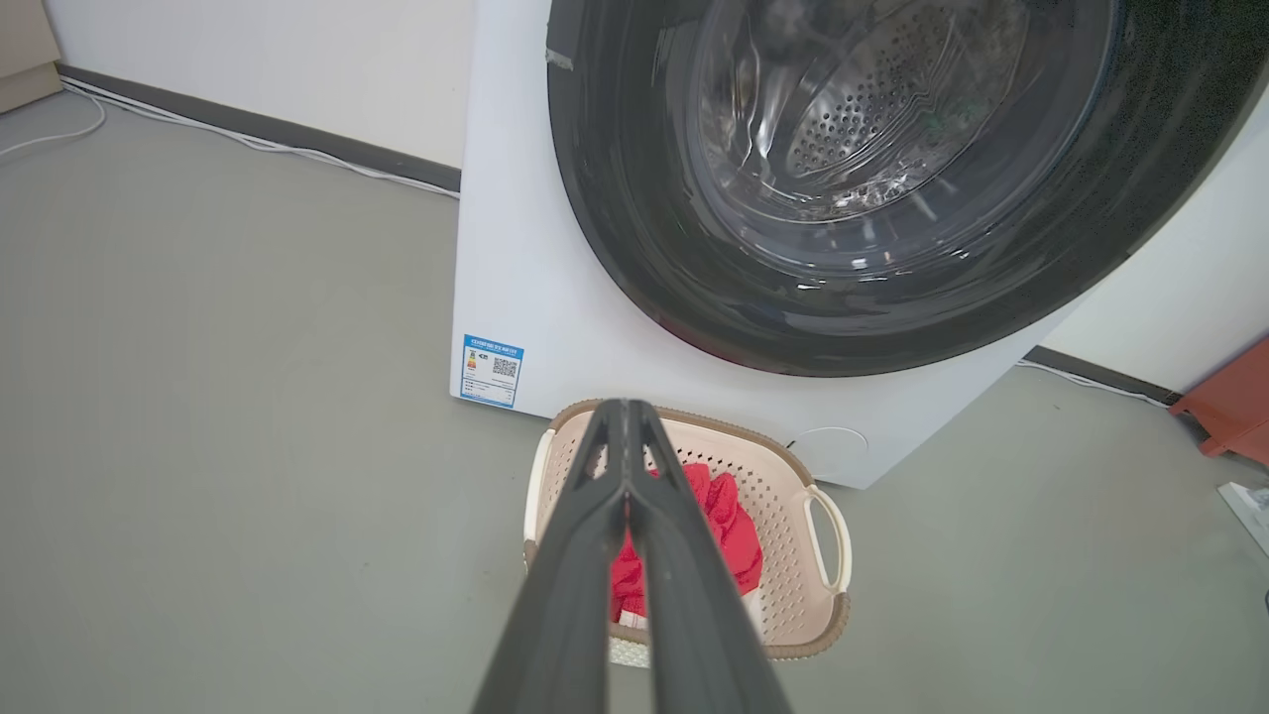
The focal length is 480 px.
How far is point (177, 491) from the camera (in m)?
0.466
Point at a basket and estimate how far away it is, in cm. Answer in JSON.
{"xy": [804, 603], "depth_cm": 45.6}
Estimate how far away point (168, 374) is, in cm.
55.9
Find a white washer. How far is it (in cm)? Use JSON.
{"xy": [557, 345], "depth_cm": 53.4}
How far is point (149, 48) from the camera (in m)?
0.870
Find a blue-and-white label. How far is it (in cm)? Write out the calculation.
Pixel: (491, 358)
Edges: (463, 366), (517, 377)
Span in pixels = √((517 - 463)² + (377 - 366)²) = 55 px
Real span ≈ 6.4 cm
Distance from the camera = focal length × real span / span in pixels = 480 × 6.4 / 55 = 55.9 cm
